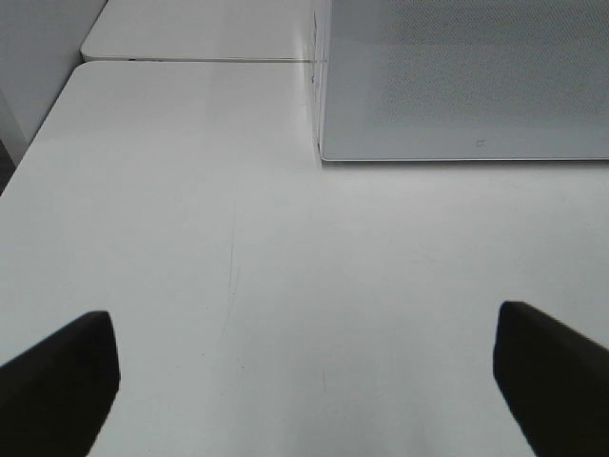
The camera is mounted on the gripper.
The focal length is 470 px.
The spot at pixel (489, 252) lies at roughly 47.2 centimeters from the camera.
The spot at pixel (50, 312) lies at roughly 42.2 centimeters from the camera.
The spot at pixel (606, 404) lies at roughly 8.2 centimeters from the camera.
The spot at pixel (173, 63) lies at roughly 70.4 centimeters from the camera.
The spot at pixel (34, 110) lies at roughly 58.8 centimeters from the camera.
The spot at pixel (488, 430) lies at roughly 35.8 centimeters from the camera.
